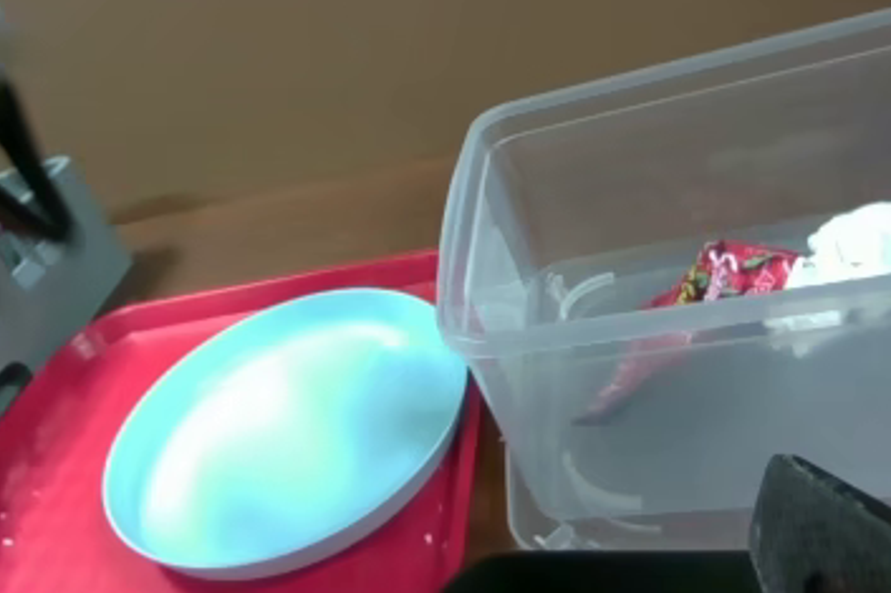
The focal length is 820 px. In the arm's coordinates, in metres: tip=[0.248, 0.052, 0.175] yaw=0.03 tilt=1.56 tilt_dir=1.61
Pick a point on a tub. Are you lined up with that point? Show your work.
Tub: at (574, 399)
Spot straight below the gripper: below the picture
Gap right in the picture ~ 0.030 m
Gap up in the picture ~ 0.142 m
Picture right, in the arm's axes = (cos(yaw), sin(yaw)) = (cos(0.03), sin(0.03)) = (1.000, 0.030)
Picture up, in the arm's axes = (-sin(yaw), cos(yaw)) = (-0.030, 1.000)
Move = gap right * picture right + gap up * picture up = 0.030 * (1.000, 0.030) + 0.142 * (-0.030, 1.000) = (0.026, 0.143) m
Goal = tip + move = (0.248, 0.052) + (0.026, 0.143) = (0.274, 0.195) m
Length of the move = sqrt(0.026**2 + 0.143**2) = 0.145 m
Lined up (within 0.02 m)? 0.145 >= 0.02, so no
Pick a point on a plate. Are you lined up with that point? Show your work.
Plate: at (294, 422)
Spot straight below the gripper: below the picture
Gap right in the picture ~ -0.102 m
Gap up in the picture ~ 0.248 m
Picture right, in the arm's axes = (cos(yaw), sin(yaw)) = (cos(0.03), sin(0.03)) = (1.000, 0.030)
Picture up, in the arm's axes = (-sin(yaw), cos(yaw)) = (-0.030, 1.000)
Move = gap right * picture right + gap up * picture up = -0.102 * (1.000, 0.030) + 0.248 * (-0.030, 1.000) = (-0.109, 0.245) m
Goal = tip + move = (0.248, 0.052) + (-0.109, 0.245) = (0.139, 0.297) m
Length of the move = sqrt((-0.109)**2 + 0.245**2) = 0.268 m
Lined up (within 0.02 m)? 0.268 >= 0.02, so no
